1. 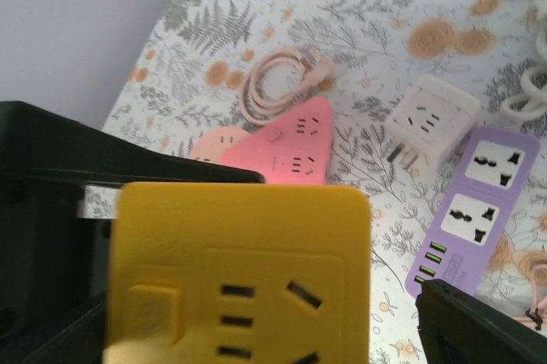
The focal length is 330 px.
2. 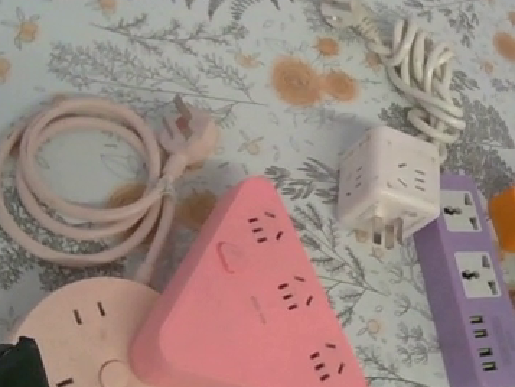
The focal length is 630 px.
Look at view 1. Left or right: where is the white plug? Right.
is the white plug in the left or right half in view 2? Right.
